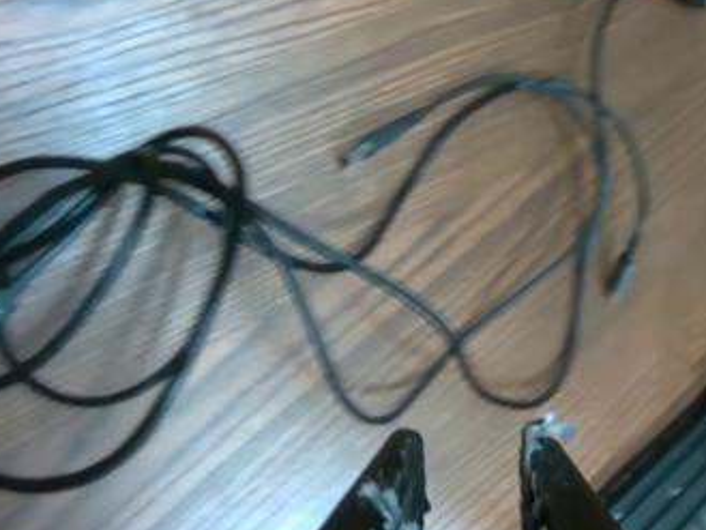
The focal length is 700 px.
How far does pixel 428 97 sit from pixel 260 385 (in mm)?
164

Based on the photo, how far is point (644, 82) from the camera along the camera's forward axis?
0.420m

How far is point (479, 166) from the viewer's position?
0.376 meters

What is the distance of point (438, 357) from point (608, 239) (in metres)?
0.137

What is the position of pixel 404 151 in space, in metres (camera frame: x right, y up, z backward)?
(0.027, 0.058, -0.357)

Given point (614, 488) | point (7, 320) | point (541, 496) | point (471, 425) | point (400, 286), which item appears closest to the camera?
point (541, 496)

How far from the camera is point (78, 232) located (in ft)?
0.992

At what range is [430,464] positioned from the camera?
378 mm

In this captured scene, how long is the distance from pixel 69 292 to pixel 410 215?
157 millimetres

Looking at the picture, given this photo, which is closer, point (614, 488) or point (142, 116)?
point (142, 116)

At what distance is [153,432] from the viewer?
320mm

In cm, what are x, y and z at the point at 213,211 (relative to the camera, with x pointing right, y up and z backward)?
(-5.9, 2.4, -32.3)

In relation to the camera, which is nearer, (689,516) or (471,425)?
(471,425)

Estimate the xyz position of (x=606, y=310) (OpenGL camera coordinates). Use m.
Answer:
(0.159, -0.029, -0.421)

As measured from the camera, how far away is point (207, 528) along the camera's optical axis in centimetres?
33.4

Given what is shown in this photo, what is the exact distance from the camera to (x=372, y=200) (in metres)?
0.352

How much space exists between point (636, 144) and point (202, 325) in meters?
0.283

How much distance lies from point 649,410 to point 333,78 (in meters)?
0.296

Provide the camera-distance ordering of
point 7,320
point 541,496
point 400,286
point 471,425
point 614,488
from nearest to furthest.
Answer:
point 541,496
point 7,320
point 400,286
point 471,425
point 614,488

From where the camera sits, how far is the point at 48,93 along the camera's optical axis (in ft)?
0.966

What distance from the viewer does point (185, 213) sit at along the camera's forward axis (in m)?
0.319

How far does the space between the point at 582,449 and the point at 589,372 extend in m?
0.048

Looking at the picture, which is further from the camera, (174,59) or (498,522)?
(498,522)
